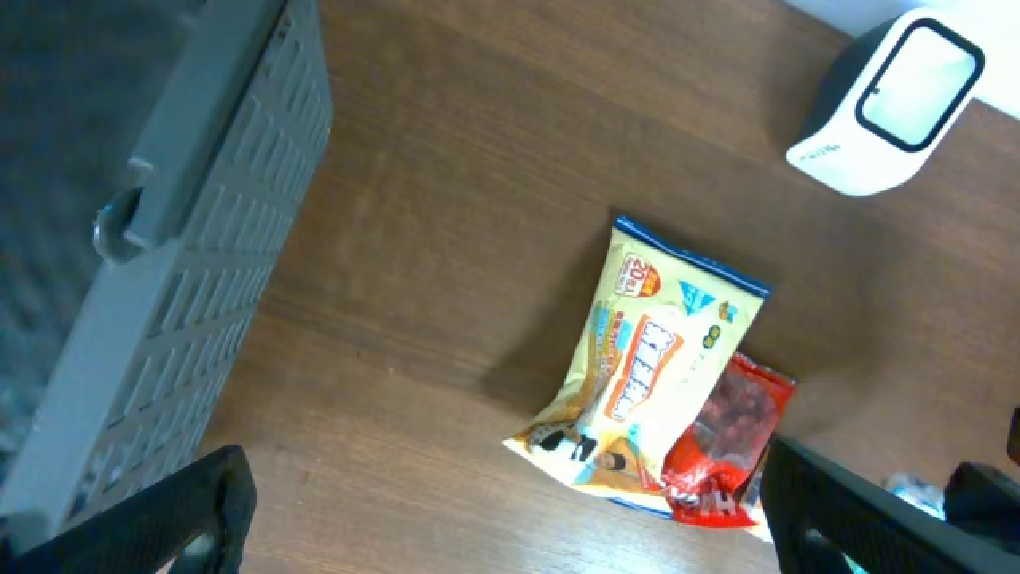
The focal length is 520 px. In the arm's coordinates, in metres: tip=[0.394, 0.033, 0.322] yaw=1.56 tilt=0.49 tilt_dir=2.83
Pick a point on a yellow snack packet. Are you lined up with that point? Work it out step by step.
Yellow snack packet: at (674, 308)
Spot straight below the gripper: (446, 333)
Offset right in the image ≈ 0.181 m
Offset up in the image ≈ 0.023 m
Image right, in the arm's axes = (cos(yaw), sin(yaw)) = (cos(1.56), sin(1.56)) = (0.011, 1.000)
Image up, in the arm's axes = (-sin(yaw), cos(yaw)) = (-1.000, 0.011)
Move = offset right × image right + offset up × image up = 0.181 × (0.011, 1.000) + 0.023 × (-1.000, 0.011) = (-0.021, 0.181) m
Goal = tip + move = (0.394, 0.033) + (-0.021, 0.181) = (0.373, 0.214) m
Length of the move = √((-0.021)² + 0.181²) = 0.182 m
Lined up (within 0.02 m)? 0.182 ≥ 0.02, so no
